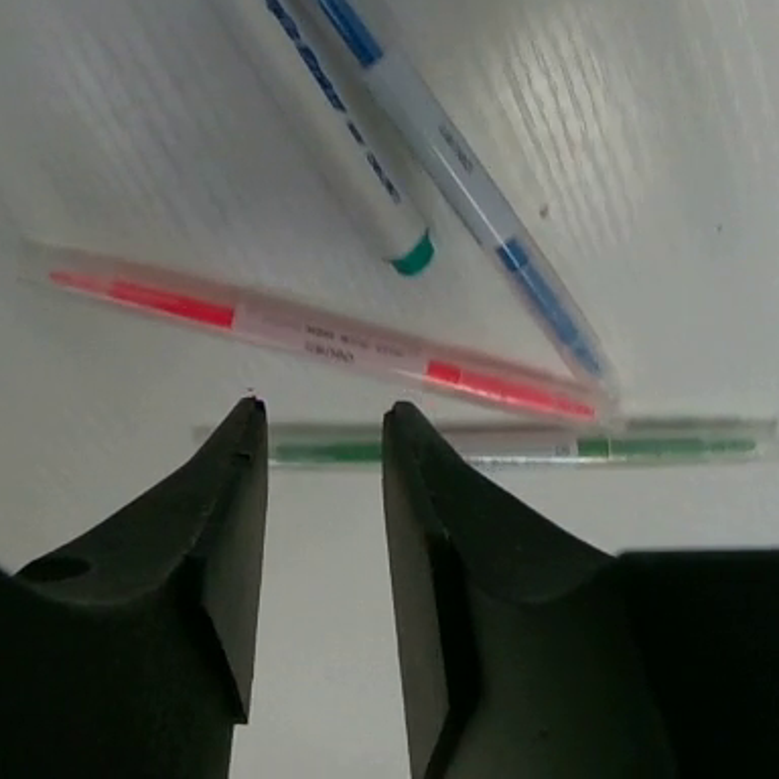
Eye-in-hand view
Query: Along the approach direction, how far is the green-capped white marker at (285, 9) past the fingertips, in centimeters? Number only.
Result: 6.4
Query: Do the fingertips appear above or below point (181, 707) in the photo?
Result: above
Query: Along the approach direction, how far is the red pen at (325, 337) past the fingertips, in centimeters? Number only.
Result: 3.9
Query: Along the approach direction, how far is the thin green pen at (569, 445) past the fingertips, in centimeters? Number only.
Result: 2.6
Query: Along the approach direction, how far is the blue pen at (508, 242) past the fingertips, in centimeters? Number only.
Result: 4.5
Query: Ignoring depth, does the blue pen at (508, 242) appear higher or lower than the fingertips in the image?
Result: higher
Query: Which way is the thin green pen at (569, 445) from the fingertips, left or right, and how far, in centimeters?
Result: 6.3 right
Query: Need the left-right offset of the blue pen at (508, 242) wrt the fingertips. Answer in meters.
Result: 0.041 right
